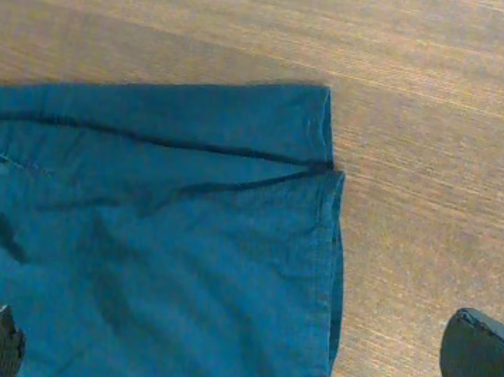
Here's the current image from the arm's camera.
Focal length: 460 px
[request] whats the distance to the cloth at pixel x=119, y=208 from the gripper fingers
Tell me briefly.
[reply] Around 0.290 m, I'd say.
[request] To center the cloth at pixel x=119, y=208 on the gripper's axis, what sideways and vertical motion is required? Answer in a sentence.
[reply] Move the gripper 0.091 m to the left and 0.117 m down.
